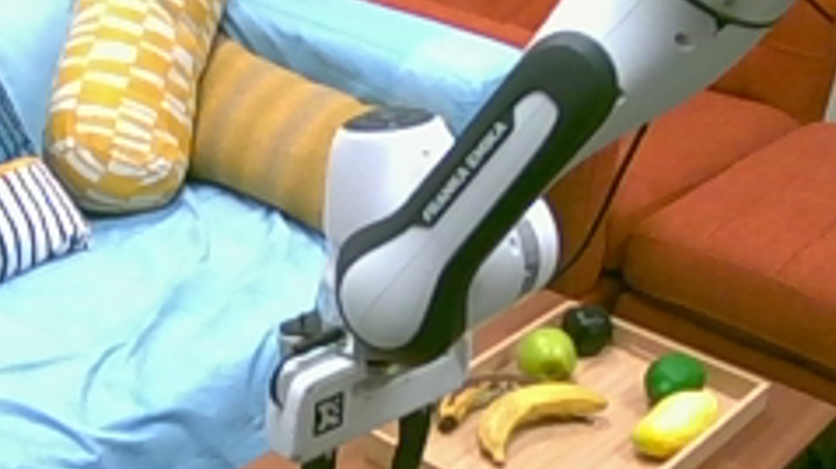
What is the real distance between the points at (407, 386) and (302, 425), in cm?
11.4
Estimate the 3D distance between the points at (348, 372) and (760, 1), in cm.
41.1
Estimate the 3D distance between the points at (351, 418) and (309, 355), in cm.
6.9
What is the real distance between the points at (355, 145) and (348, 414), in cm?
21.2
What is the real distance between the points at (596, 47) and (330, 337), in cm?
33.2
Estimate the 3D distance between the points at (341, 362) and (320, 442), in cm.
6.5
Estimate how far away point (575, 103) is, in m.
0.791
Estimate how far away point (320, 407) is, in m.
1.052
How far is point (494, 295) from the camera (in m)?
0.931
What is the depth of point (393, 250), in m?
0.885
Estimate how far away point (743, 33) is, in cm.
77.9
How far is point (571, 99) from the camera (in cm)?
79.1
